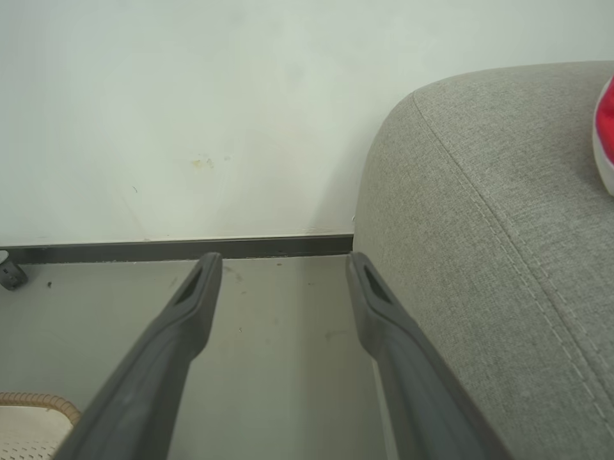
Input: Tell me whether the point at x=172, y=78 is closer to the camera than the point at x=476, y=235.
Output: no
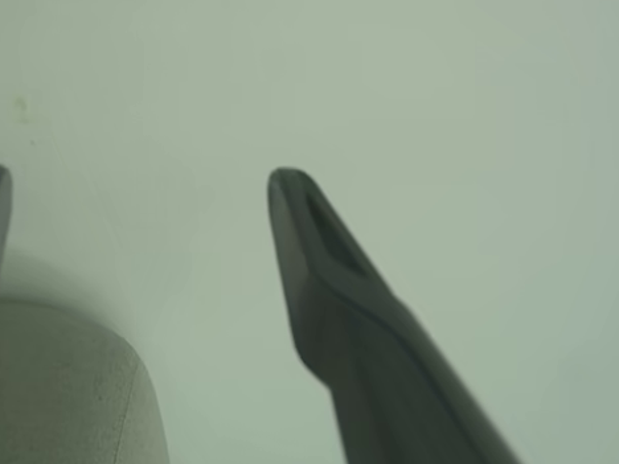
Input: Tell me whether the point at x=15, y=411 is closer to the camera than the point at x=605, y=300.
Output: yes
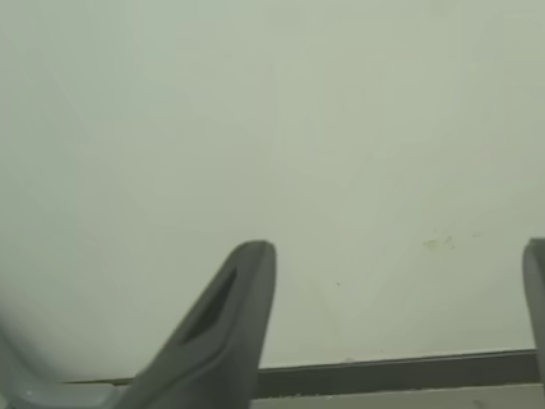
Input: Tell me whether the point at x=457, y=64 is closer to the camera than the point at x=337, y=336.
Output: yes
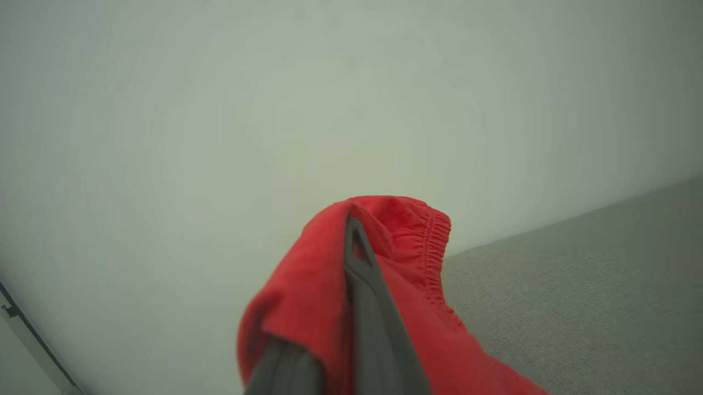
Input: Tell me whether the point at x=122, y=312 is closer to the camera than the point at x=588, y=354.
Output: no
